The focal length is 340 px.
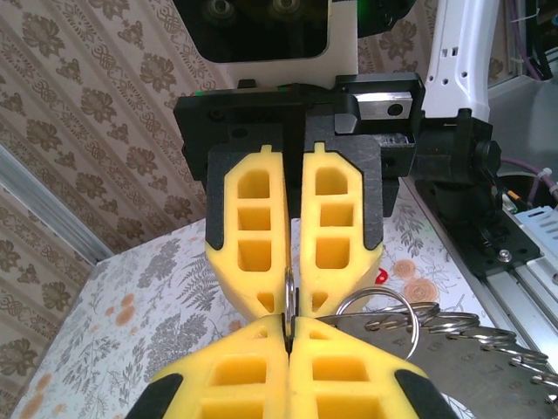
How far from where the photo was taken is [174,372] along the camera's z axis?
0.211 feet

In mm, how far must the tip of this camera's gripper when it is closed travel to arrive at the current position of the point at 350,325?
19

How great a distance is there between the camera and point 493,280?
0.367 m

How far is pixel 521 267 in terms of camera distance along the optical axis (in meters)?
0.363

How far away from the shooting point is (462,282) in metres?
0.380

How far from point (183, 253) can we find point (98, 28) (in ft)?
1.402

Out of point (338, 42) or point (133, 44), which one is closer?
point (338, 42)

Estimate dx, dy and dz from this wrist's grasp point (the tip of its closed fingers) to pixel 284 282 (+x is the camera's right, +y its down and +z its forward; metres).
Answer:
(-0.001, -0.013, 0.008)

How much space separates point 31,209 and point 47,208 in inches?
1.14

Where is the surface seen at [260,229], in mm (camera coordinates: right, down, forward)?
(-8, 7, 118)

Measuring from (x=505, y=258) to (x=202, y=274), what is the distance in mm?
451

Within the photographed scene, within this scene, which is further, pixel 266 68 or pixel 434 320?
pixel 266 68

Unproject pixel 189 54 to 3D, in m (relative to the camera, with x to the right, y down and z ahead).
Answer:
(-0.166, -0.279, 0.606)

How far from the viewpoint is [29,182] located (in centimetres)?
73.1

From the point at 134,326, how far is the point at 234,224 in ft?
1.810

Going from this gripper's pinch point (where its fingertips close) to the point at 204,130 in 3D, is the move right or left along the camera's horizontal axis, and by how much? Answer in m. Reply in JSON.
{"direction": "left", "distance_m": 0.033}

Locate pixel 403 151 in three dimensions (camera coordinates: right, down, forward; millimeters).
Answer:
(51, -25, 143)

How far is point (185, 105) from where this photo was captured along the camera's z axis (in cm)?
13.0

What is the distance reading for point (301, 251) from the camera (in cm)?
10.7

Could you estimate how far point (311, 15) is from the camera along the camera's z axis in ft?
0.323

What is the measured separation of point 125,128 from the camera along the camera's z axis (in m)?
0.683

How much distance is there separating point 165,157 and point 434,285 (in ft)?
1.889

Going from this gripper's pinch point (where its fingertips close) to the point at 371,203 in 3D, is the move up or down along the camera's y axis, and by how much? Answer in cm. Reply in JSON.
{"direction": "up", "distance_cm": 3.6}

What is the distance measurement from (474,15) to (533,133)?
0.885 ft

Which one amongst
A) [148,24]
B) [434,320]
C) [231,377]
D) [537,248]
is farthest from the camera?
[148,24]

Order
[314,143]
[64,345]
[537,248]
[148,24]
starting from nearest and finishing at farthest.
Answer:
[314,143], [537,248], [148,24], [64,345]
